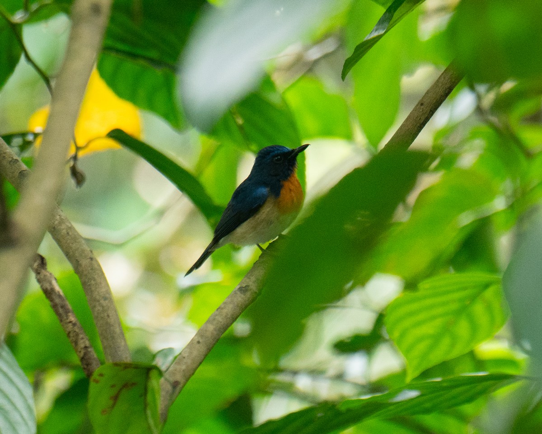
Query: Give me the range from the camera to the blurred leaf at pixel 329,247.
1) 0.29 metres
2) 0.53 metres
Result: 2)
